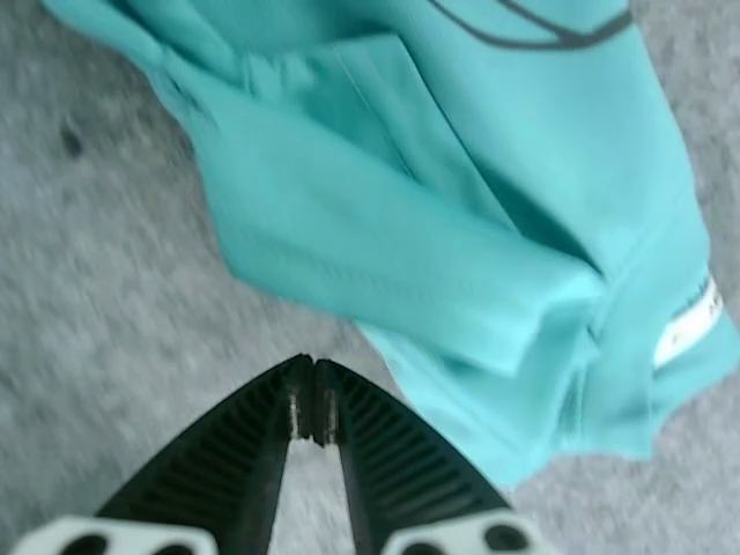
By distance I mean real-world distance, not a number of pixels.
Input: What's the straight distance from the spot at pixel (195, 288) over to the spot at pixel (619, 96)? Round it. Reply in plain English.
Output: Roughly 13 cm.
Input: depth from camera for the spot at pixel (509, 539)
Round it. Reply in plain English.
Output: Maybe 7 cm.
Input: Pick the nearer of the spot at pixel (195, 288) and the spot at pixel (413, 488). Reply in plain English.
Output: The spot at pixel (413, 488) is closest.
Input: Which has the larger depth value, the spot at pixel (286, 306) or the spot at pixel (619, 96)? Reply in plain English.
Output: The spot at pixel (286, 306), by depth.
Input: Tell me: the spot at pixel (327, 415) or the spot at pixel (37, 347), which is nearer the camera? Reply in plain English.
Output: The spot at pixel (327, 415) is closer.
